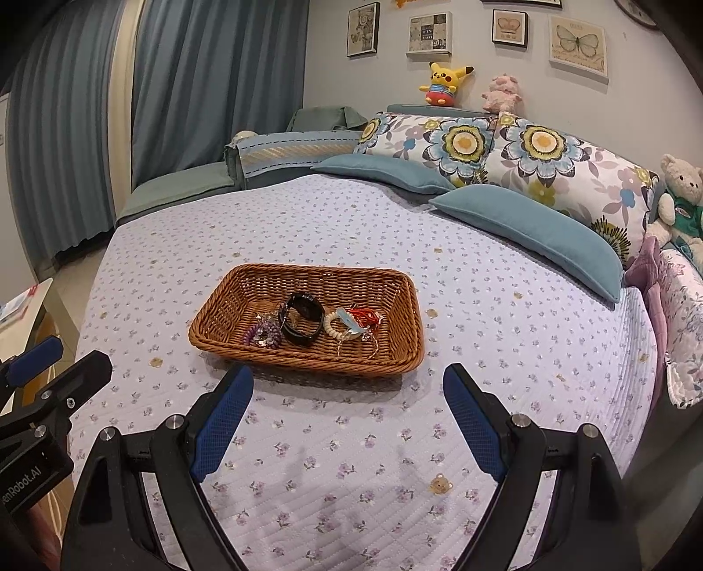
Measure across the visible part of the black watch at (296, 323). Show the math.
Actual span: about 6.6 cm
Edge pixels: (284, 336), (319, 301)
Span in the image = sqrt((319 - 284)^2 + (336 - 301)^2) = 49 px
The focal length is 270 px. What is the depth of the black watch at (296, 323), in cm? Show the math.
Distance = focal length * actual span / span in the image = 270 * 6.6 / 49 = 36.4 cm
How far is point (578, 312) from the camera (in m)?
0.427
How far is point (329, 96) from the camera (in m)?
1.780
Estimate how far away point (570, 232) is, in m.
0.539
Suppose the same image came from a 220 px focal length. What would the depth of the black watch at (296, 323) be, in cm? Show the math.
Distance = focal length * actual span / span in the image = 220 * 6.6 / 49 = 29.6 cm
